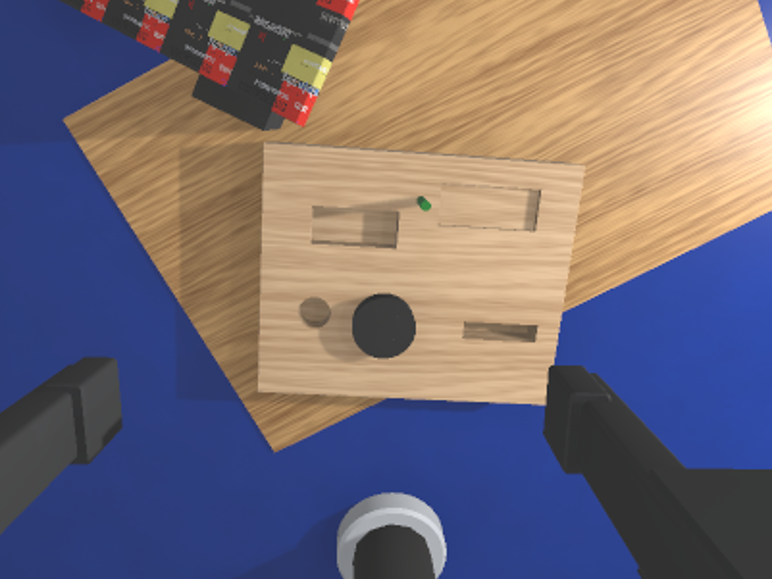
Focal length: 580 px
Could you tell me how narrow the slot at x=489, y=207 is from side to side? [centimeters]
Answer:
2.9 cm
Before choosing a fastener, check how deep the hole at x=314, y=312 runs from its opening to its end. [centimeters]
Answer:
1.4 cm
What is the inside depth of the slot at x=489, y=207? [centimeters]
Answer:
0.5 cm
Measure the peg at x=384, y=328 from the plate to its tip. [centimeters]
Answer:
1.2 cm
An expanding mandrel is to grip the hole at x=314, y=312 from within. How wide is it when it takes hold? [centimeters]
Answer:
2.3 cm
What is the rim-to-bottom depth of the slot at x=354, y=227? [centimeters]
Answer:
1.3 cm
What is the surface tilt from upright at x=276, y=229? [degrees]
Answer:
90°
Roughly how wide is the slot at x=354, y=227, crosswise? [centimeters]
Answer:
2.6 cm
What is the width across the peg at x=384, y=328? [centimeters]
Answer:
4.4 cm
